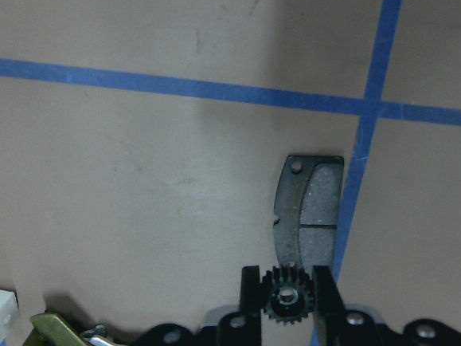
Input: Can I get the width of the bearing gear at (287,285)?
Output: 1.7 centimeters.
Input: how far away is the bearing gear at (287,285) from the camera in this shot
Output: 14.1 centimeters.
